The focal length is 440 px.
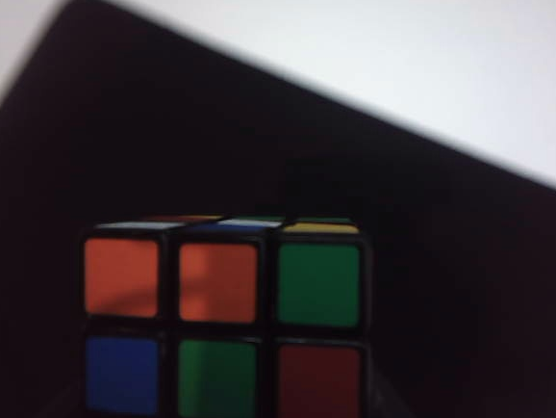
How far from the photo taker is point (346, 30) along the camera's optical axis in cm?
25.1

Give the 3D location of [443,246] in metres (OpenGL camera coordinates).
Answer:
(0.083, -0.018, -0.219)

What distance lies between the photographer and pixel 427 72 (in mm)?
240

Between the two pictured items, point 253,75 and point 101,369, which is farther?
point 253,75

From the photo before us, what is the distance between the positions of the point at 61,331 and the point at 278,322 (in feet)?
0.643

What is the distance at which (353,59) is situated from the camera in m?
0.247

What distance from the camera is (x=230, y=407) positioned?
0.277 feet

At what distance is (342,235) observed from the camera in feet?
0.276

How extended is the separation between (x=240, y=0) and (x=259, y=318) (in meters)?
0.231

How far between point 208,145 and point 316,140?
61mm

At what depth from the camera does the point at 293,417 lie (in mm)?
83

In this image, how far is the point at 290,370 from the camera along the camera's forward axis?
0.275 ft

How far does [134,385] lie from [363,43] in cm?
22.0

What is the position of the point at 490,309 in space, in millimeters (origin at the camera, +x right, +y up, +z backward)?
(102, -48, -211)

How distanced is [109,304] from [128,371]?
0.014 meters

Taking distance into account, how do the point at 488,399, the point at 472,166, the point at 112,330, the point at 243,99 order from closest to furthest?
the point at 112,330 < the point at 488,399 < the point at 472,166 < the point at 243,99

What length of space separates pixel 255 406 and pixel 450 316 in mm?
156

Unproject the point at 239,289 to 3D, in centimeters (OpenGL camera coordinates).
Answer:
(-0.8, -1.6, -8.5)

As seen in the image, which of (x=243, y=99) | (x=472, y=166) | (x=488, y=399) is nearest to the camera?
(x=488, y=399)

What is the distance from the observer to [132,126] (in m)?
0.253

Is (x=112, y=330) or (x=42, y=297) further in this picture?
(x=42, y=297)

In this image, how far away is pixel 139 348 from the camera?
3.41 inches

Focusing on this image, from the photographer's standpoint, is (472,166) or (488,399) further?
(472,166)
